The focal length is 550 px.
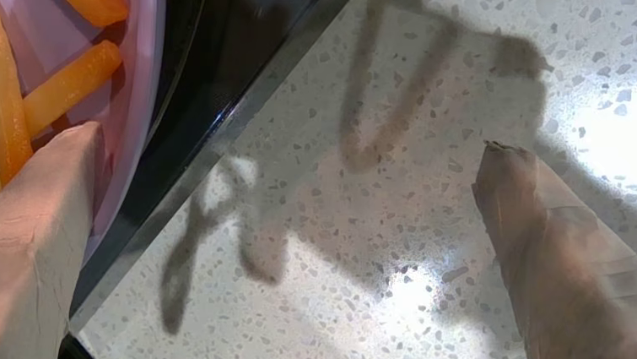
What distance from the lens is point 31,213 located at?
0.091 m

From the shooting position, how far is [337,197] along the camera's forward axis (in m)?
0.189

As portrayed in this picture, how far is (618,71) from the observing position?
0.156m

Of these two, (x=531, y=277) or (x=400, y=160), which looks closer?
(x=531, y=277)

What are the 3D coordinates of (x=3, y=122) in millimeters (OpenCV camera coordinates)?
(-83, -15, 133)

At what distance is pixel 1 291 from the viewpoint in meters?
0.075

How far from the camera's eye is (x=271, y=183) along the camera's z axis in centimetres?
19.4

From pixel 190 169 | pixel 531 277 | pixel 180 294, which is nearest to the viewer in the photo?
pixel 531 277

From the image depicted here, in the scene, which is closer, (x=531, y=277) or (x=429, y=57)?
(x=531, y=277)

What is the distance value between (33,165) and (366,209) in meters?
0.112

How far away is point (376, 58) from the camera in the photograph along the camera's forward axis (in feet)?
0.564

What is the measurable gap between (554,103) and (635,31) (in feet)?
0.083

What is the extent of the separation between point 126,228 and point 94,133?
52mm

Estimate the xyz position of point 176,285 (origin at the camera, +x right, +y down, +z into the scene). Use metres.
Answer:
(-0.059, 0.044, 0.218)

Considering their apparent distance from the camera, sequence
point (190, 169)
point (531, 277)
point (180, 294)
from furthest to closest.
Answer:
point (180, 294), point (190, 169), point (531, 277)

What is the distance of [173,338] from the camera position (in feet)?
0.743

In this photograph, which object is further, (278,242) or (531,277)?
(278,242)

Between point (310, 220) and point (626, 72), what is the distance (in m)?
0.102

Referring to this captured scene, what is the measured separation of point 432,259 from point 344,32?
7.9cm

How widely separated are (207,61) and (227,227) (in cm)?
8.1

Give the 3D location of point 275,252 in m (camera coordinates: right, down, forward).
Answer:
(-0.017, 0.027, 0.202)

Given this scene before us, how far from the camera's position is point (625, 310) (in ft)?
0.284

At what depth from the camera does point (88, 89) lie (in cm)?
13.9
